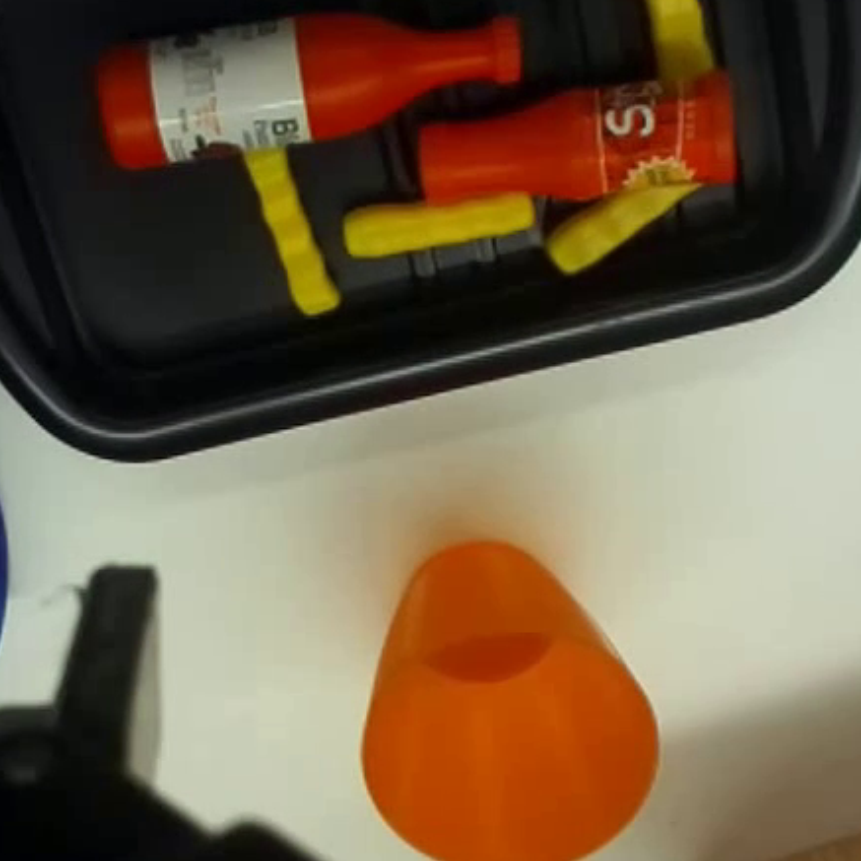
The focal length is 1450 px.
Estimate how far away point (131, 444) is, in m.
0.410
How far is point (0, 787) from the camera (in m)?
0.112
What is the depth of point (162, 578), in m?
0.459
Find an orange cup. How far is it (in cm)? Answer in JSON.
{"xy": [515, 729], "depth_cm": 40.4}
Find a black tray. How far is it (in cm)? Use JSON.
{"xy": [111, 272], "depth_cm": 41.7}
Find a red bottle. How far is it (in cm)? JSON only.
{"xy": [286, 79], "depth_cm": 37.5}
